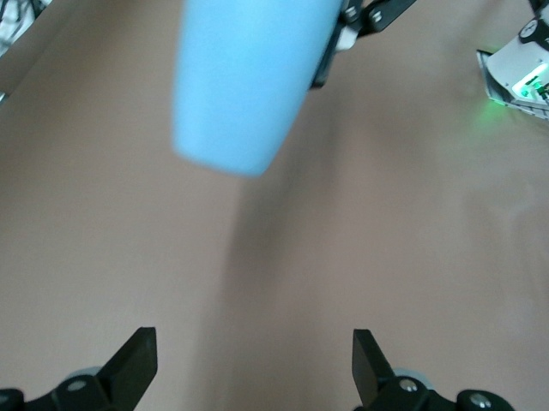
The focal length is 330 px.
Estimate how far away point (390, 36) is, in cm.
79.0
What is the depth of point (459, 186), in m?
0.616
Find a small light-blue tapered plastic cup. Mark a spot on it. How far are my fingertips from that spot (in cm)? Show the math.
Where the fingertips would meet: pixel (256, 334), depth ≈ 16.4 cm
Small light-blue tapered plastic cup: pixel (250, 53), depth ≈ 19.4 cm
Forward = object depth - fingertip depth = 19.4 - 16.4 = 3.0 cm
Right of the fingertips ≈ -0.5 cm
Down from the fingertips ≈ -15.4 cm
Distance = sqrt(forward^2 + right^2 + down^2) = sqrt(3.0^2 + (-0.5)^2 + (-15.4)^2) = 15.7 cm
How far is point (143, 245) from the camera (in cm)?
43.2
